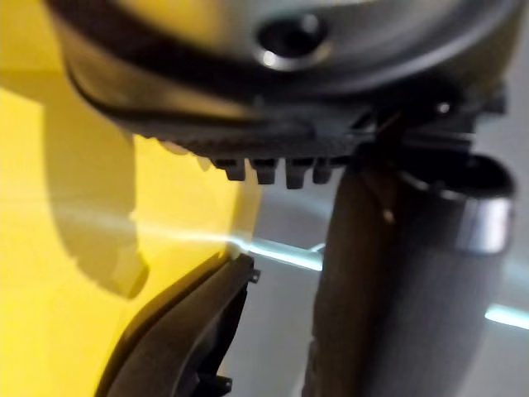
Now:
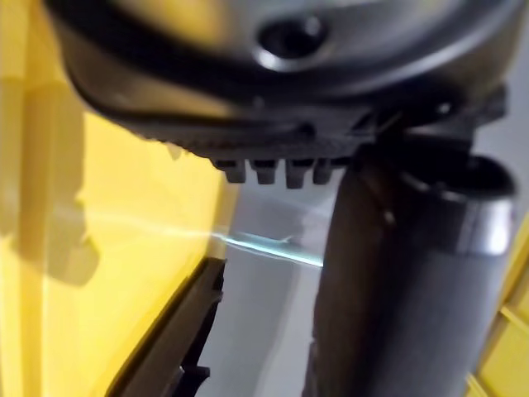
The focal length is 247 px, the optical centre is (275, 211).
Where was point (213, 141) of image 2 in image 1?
on the gripper
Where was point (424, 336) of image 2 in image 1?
on the gripper
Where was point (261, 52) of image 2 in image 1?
moved
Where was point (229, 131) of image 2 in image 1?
on the gripper
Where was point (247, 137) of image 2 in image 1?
on the gripper
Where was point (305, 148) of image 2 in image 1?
on the gripper
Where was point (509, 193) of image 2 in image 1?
on the gripper
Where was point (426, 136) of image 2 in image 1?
on the gripper
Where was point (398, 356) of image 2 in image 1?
on the gripper
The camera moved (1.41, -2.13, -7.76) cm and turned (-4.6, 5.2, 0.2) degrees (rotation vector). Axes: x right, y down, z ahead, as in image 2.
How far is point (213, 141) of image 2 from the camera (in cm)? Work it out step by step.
In image 1: it moves with the camera, so can't triangulate
Depth ~ 6.6 cm
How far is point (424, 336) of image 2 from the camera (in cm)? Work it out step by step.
In image 1: it moves with the camera, so can't triangulate
Depth ~ 5.1 cm
